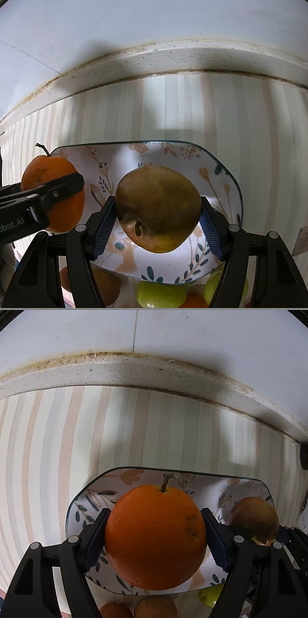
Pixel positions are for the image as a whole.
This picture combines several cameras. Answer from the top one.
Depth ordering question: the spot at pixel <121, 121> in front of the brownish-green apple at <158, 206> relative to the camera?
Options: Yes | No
No
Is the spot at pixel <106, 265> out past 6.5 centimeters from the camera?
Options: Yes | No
Yes
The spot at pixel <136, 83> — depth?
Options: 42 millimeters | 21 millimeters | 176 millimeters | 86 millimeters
176 millimeters
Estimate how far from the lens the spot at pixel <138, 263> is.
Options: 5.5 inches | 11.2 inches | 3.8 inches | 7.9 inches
5.5 inches
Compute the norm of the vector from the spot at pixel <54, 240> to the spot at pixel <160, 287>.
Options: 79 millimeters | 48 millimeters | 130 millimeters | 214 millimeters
130 millimeters
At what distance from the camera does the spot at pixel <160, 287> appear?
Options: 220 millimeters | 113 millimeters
113 millimeters
